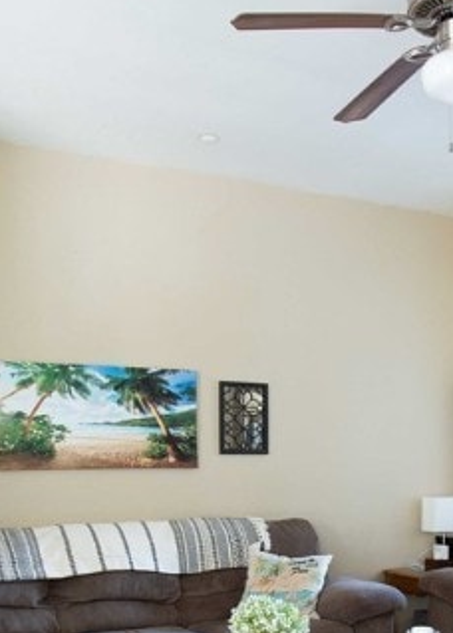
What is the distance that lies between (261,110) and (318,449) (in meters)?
2.05

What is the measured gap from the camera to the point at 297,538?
489cm

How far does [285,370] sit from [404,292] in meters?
1.02

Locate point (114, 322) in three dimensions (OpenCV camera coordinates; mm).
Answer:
(-595, 52, 5076)

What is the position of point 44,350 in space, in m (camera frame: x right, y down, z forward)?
(-0.93, 0.20, 4.90)

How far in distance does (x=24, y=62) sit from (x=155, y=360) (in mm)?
1698

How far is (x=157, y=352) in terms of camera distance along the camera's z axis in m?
5.15

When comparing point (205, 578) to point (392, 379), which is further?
point (392, 379)

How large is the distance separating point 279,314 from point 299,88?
1.63 metres

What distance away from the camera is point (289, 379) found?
5.44m

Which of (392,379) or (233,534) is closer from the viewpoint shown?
(233,534)

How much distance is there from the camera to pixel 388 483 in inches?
220

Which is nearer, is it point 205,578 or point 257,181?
point 205,578

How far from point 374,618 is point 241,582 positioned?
0.77m

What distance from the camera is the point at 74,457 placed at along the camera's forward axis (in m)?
4.84

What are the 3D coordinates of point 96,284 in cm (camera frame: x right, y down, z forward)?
(-68, -15, 507)

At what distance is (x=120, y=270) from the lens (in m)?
5.15

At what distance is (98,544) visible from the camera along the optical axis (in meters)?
4.49

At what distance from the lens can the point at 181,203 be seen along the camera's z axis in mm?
5357

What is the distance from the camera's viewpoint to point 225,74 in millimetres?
4074

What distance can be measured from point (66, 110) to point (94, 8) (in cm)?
100
